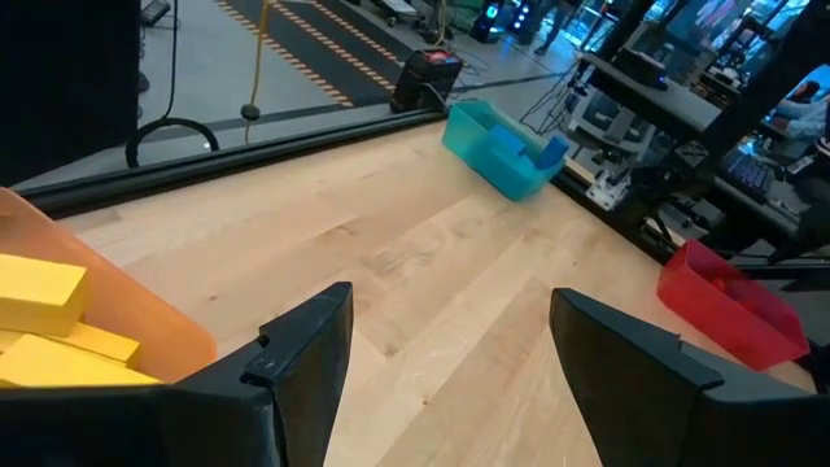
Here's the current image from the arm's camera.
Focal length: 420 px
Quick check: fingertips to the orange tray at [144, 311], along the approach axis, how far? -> Around 13.2 cm
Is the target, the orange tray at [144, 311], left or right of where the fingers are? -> Left
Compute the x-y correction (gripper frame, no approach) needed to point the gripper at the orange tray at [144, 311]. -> Left 18.2 cm, then down 7.8 cm
